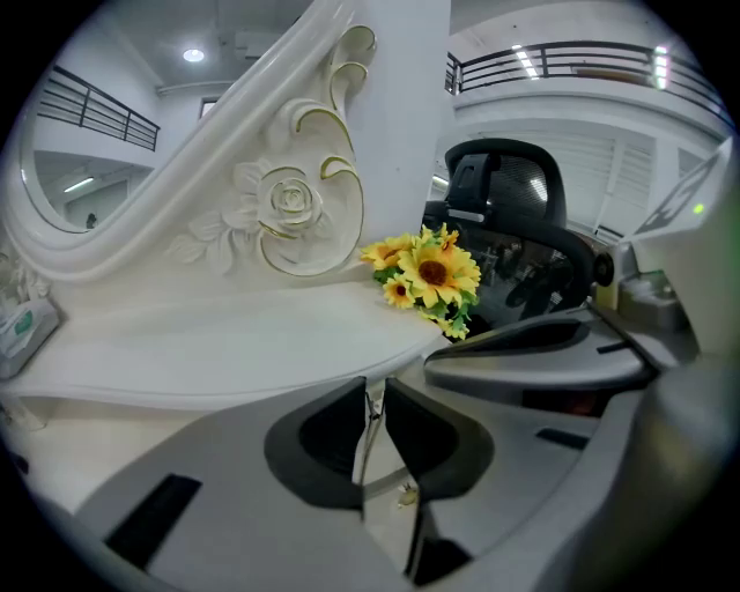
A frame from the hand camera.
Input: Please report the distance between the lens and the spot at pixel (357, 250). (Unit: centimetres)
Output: Looks like 22.3 cm.
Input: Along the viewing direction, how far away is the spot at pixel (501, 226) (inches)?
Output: The spot at pixel (501, 226) sits about 10.9 in away.
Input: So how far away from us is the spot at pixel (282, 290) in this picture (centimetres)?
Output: The camera is 19.1 cm from the spot at pixel (282, 290).
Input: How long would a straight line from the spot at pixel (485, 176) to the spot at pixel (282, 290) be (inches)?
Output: 15.5 in
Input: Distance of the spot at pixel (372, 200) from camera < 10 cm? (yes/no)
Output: No.
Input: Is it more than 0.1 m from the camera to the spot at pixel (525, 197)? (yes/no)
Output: Yes.
